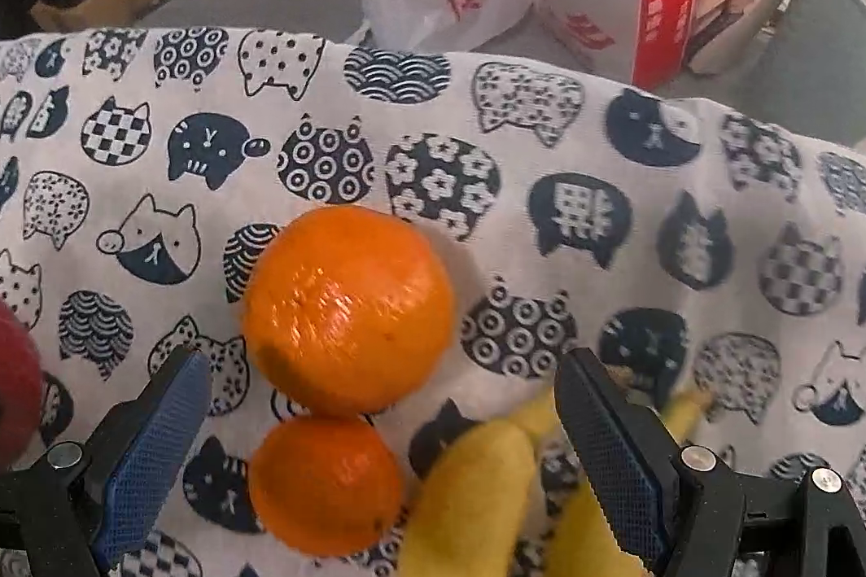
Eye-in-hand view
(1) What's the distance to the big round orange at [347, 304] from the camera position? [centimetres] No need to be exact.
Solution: Its depth is about 13 cm.
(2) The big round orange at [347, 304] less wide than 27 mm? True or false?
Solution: False
